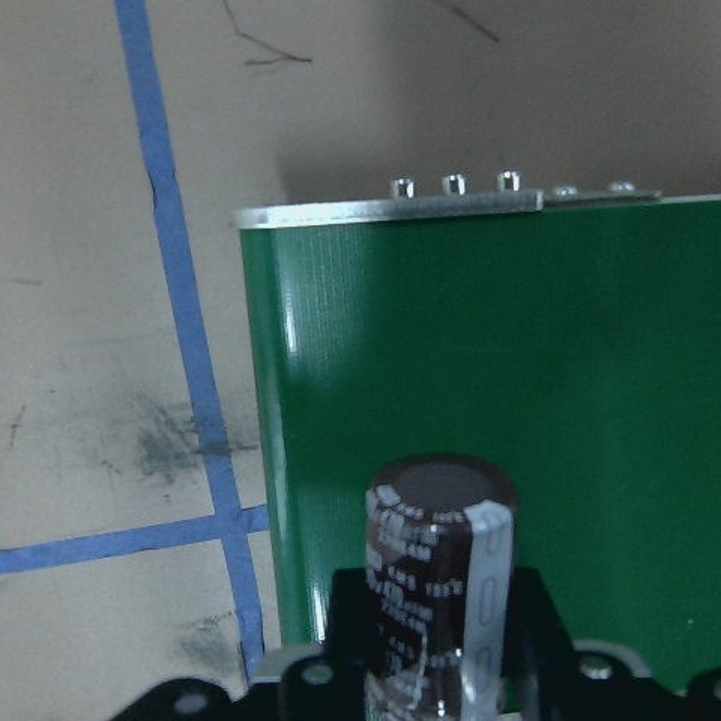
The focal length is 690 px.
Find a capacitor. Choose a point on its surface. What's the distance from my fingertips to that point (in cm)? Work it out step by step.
Where the fingertips would meet: pixel (433, 612), depth ≈ 16.0 cm
Capacitor: pixel (440, 511), depth ≈ 13.2 cm
Ahead = object depth − fingertip depth = 13.2 − 16.0 = -2.8 cm
Right of the fingertips ≈ -0.1 cm
Down from the fingertips ≈ -3.0 cm
Distance = √(ahead² + right² + down²) = √((-2.8)² + (-0.1)² + (-3.0)²) = 4.1 cm
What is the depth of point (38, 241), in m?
0.24
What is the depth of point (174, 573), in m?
0.28
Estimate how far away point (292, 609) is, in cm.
19.8
